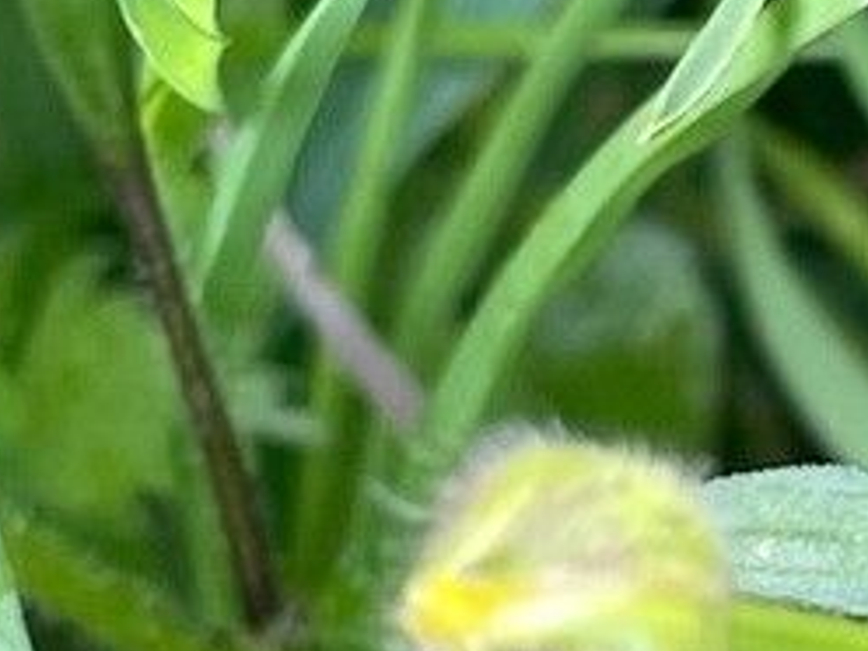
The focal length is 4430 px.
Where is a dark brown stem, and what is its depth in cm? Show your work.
Pixel: (201, 393)
Endpoints: (124, 159), (271, 624)
Size in pixels = √((271 − 124)² + (624 − 159)²) = 488 px
Physical size ≈ 1.3 cm
Distance = focal length × physical size / size in pixels = 4430 × 1.3 / 488 = 11.8 cm
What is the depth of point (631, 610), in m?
0.078
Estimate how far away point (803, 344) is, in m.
0.146
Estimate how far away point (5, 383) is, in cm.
12.5
